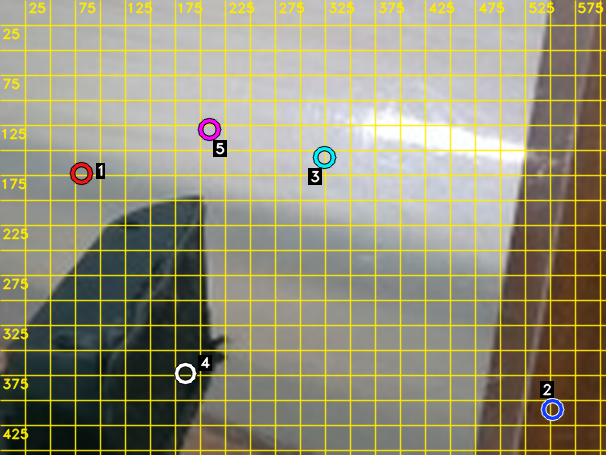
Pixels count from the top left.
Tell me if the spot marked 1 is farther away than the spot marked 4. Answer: Yes.
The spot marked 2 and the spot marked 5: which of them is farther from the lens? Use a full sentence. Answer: Between the spot marked 2 and the spot marked 5, the greater distance from the camera belongs to the spot marked 5.
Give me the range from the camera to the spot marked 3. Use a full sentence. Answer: The spot marked 3 lies at roughly 0.209m from the camera.
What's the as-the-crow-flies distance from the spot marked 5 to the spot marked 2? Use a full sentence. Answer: The distance of the spot marked 5 from the spot marked 2 is about 0.159m.
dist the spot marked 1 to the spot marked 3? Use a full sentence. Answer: In the real scene, the spot marked 1 and the spot marked 3 are separated by 0.067m, point to point.
